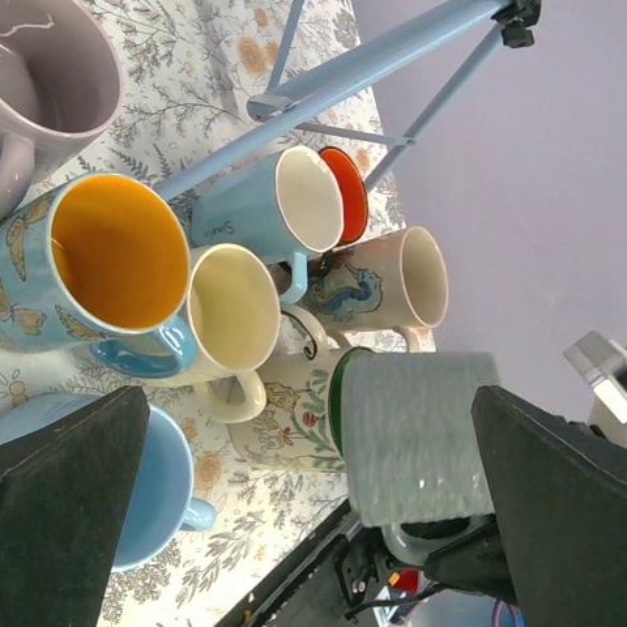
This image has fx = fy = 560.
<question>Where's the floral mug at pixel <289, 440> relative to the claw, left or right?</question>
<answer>left</answer>
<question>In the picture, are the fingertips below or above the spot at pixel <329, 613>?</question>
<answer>above</answer>
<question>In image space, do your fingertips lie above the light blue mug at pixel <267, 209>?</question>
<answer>no</answer>
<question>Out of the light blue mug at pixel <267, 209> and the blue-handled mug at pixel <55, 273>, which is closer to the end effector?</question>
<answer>the blue-handled mug</answer>
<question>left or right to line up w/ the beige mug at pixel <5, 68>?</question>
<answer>left</answer>
